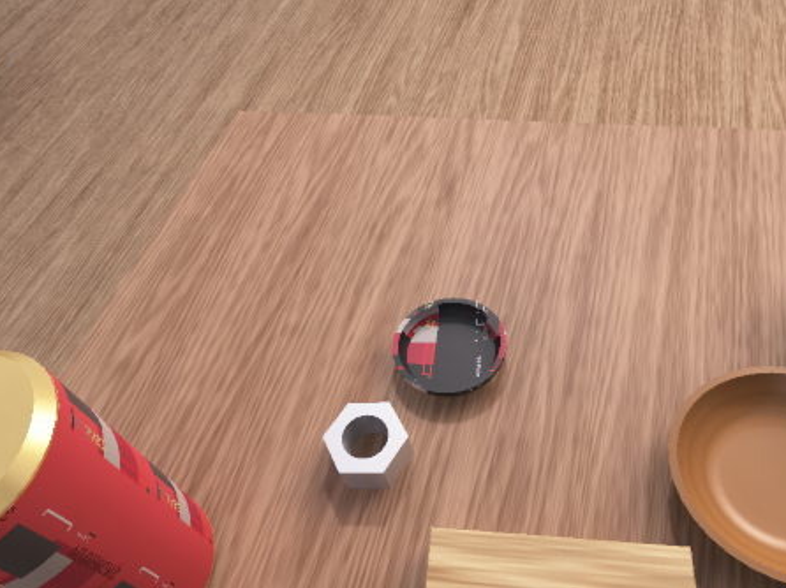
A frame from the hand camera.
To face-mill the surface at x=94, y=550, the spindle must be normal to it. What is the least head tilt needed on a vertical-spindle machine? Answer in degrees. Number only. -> 90
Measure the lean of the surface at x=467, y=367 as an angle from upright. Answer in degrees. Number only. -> 90
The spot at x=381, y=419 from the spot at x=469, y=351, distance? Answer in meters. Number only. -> 0.06
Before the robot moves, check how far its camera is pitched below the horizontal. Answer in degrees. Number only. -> 50
